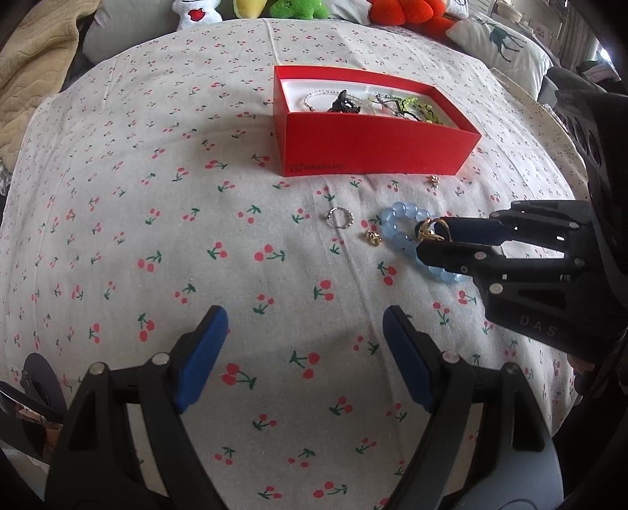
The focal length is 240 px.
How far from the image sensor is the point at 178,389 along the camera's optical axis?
0.198ft

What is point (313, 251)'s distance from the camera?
0.491ft

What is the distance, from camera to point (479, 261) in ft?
0.332

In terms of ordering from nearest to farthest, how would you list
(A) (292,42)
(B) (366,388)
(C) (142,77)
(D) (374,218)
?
(B) (366,388) < (D) (374,218) < (C) (142,77) < (A) (292,42)

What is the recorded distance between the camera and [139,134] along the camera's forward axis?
0.635 ft

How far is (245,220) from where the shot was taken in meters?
0.153

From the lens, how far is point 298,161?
0.166m

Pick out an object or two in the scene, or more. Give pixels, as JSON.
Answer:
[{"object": "silver ring", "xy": [340, 217]}]

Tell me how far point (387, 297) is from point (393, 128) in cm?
11.6

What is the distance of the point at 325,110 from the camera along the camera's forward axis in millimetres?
169

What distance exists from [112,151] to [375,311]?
284 millimetres

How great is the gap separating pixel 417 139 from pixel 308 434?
0.208 m

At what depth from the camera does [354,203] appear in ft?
0.560

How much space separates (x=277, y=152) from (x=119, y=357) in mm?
190

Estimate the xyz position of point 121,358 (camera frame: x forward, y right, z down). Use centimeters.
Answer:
(10.5, -11.1, 6.8)

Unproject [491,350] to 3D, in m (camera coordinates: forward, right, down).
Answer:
(0.117, 0.129, 0.071)

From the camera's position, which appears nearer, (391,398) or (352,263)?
(391,398)

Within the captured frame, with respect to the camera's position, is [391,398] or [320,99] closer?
[391,398]
